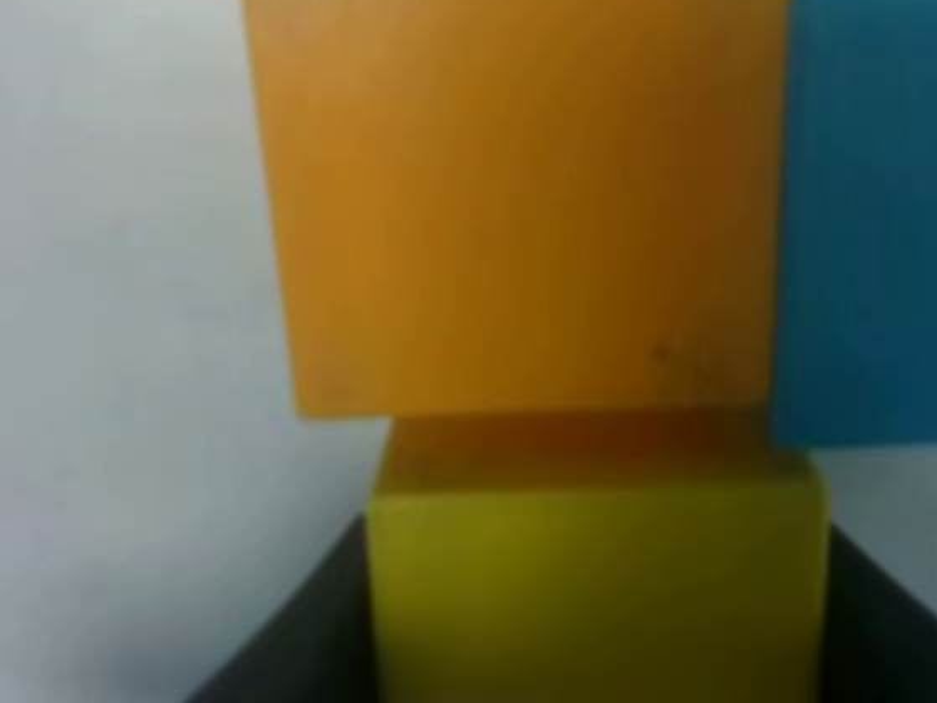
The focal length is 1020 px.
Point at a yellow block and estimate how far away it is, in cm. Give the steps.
Pixel: (595, 593)
Opposite edges: (367, 557), (828, 557)
Span in the image = 828 - 367 = 461 px
True span ~ 4.8 cm
Distance from the camera = focal length * true span / span in the image = 1020 * 4.8 / 461 = 10.6 cm
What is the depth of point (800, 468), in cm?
10.6
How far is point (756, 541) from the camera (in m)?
0.105
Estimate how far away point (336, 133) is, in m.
0.090
